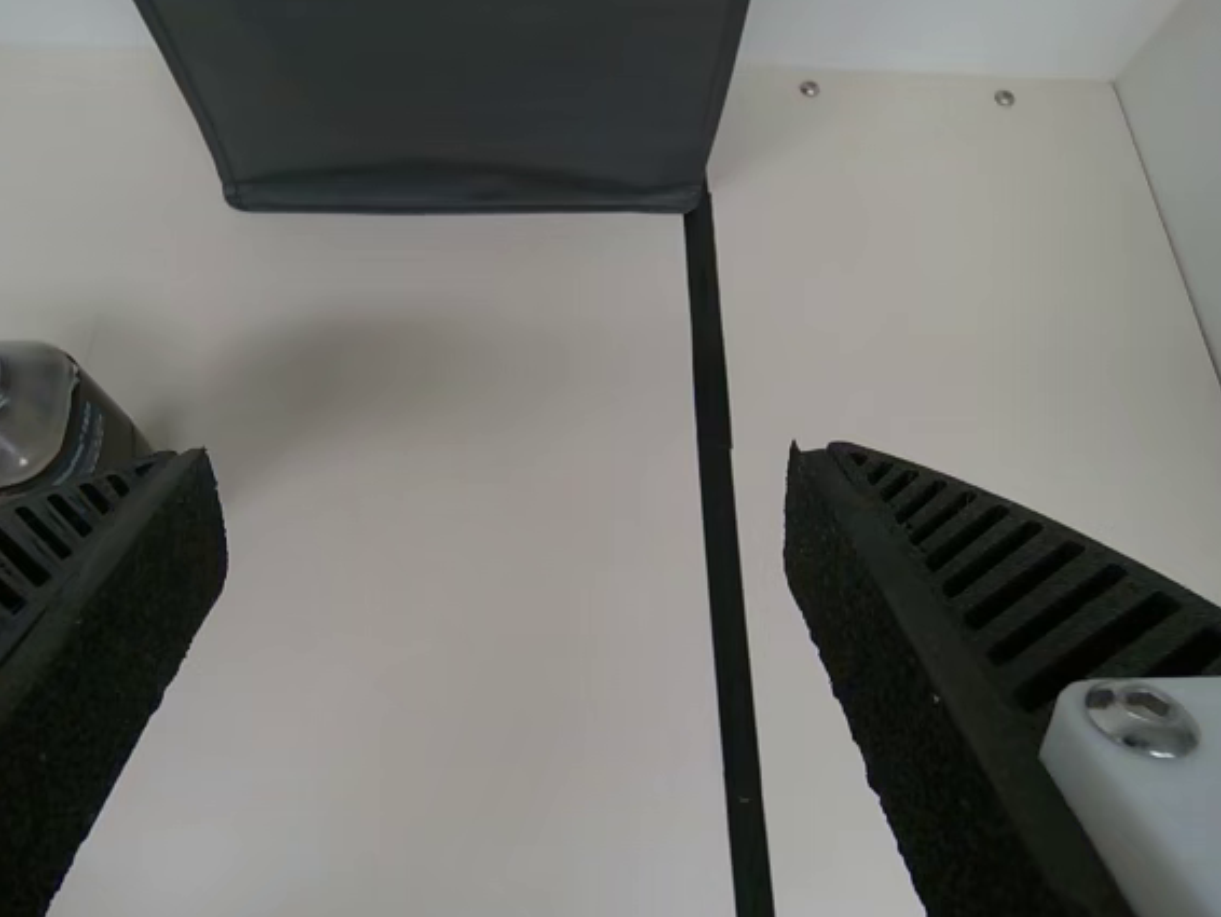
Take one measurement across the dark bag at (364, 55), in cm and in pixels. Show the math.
Physical size ~ 28.9 cm
Edge pixels: (165, 55), (734, 55)
Size in the image = 734 - 165 = 569 px
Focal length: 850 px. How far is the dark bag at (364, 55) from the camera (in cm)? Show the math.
Depth = focal length * physical size / size in the image = 850 * 28.9 / 569 = 43.2 cm
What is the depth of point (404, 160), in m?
0.490
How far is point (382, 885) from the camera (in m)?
0.374
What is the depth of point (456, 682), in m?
0.412
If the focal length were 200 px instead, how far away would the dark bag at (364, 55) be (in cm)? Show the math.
Depth = focal length * physical size / size in the image = 200 * 28.9 / 569 = 10.2 cm
